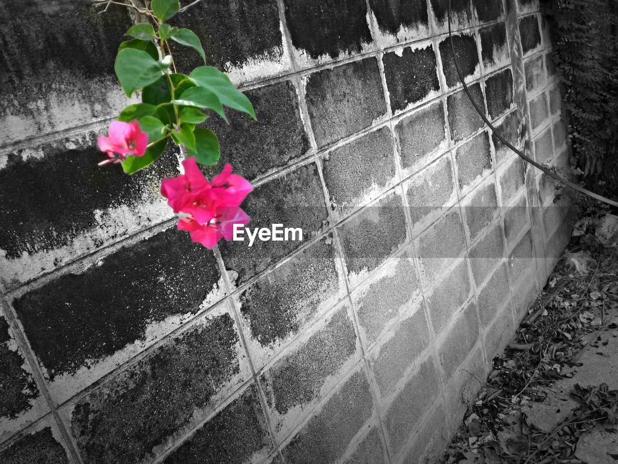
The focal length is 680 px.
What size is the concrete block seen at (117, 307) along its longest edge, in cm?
36.0 cm.
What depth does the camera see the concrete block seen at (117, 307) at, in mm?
1210 mm.
